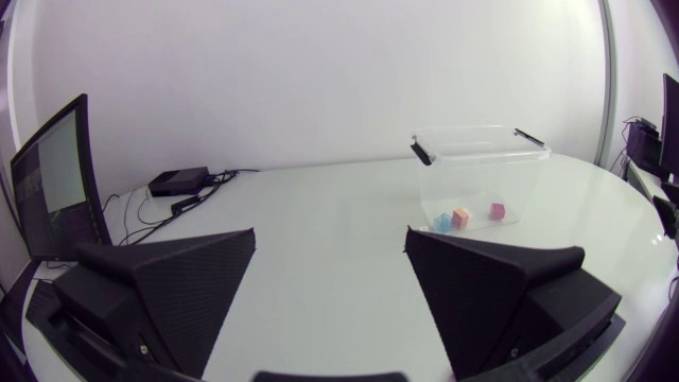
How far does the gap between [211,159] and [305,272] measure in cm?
63.1

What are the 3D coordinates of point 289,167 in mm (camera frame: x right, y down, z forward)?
(-143, -21, 840)

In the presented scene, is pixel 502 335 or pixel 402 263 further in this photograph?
pixel 402 263

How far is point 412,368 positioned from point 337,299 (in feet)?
0.534

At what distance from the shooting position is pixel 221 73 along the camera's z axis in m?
0.694

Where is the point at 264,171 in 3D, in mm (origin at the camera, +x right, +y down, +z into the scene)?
(-232, -6, 839)

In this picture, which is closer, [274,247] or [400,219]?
[274,247]

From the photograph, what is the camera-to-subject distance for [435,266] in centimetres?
7.8

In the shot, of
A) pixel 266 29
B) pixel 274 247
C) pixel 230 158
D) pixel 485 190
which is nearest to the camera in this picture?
pixel 485 190

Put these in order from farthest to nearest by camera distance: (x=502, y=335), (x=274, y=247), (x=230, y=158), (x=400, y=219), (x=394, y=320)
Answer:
(x=230, y=158)
(x=400, y=219)
(x=274, y=247)
(x=394, y=320)
(x=502, y=335)

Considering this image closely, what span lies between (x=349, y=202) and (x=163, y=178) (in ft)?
2.306

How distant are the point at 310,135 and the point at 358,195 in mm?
282

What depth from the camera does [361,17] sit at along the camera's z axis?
611 millimetres

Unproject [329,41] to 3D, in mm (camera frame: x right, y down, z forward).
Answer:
(0, -395, 649)

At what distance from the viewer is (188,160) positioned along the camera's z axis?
837 mm

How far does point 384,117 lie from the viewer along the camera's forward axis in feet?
2.459

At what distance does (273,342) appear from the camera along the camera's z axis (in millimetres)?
276

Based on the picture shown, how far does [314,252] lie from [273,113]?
0.488 meters

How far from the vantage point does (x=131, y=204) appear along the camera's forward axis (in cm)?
71.2

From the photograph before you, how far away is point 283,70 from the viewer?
2.271 ft

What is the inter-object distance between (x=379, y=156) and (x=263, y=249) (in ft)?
1.665

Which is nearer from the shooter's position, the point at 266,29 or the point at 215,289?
the point at 215,289

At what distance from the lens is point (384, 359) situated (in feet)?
0.779
